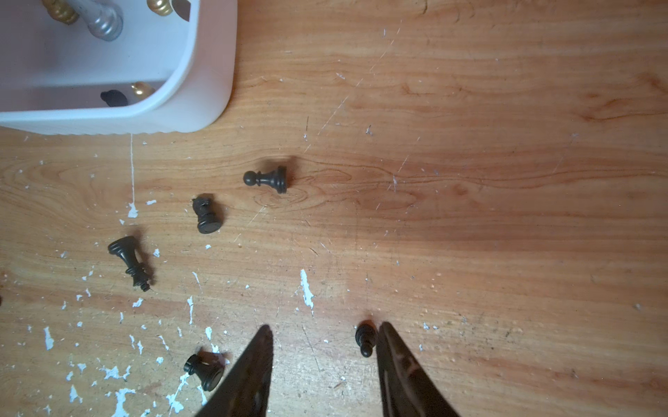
Sideways move to line up with the black pawn at (272, 178), please. (Unit: metres) Answer in JSON. Positive means right.
Answer:
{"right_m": -0.04}
My camera shows the black pawn at (272, 178); should I move up or down in this frame to point straight at it? Answer in JSON.
Answer:
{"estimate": "up"}
Give the sideways, vertical and forward/back distances from the fingertips to the gold pawn at (68, 19). (Unit: metres) Answer in JSON. Use signs: + is right and up and forward.
Answer:
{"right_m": -0.26, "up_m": 0.14, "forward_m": 0.22}
How far into the scene is the black pawn at (272, 178), counting from the camera (metres)? Answer in JSON.
Answer:
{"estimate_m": 0.19}
